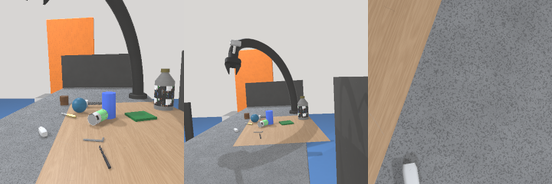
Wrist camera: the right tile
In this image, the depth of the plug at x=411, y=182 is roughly 0.42 m.
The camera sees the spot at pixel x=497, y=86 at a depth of 0.47 m.
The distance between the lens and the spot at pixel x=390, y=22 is 0.45 m.
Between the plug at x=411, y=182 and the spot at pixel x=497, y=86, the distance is 0.14 m.
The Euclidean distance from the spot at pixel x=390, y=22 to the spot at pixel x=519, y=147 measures 0.20 m.
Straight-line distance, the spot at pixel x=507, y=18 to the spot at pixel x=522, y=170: 0.18 m.
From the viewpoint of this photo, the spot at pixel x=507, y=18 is 0.48 m away.
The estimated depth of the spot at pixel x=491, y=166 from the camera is 0.45 m.
